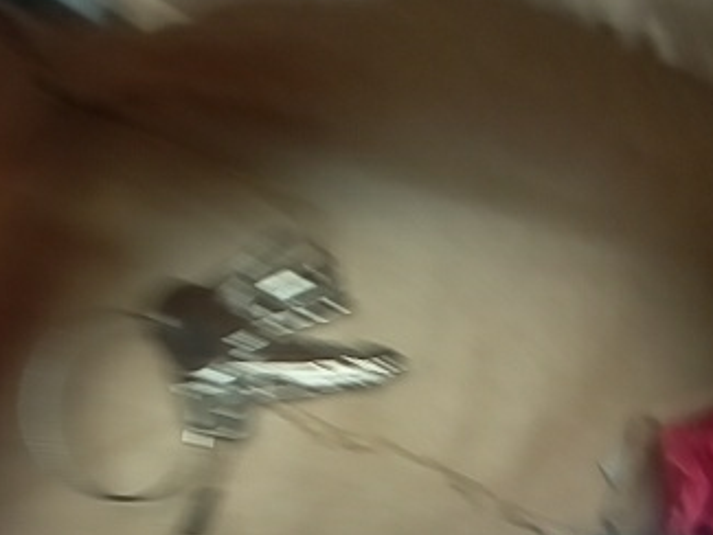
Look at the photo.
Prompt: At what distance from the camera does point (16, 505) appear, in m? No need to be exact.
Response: roughly 0.19 m

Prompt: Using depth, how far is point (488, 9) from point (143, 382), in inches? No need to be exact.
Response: roughly 5 in

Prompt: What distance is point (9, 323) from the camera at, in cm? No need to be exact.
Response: roughly 20 cm

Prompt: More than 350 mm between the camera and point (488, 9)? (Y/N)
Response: N

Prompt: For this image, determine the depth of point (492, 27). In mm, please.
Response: roughly 163 mm

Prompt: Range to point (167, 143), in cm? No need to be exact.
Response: roughly 22 cm

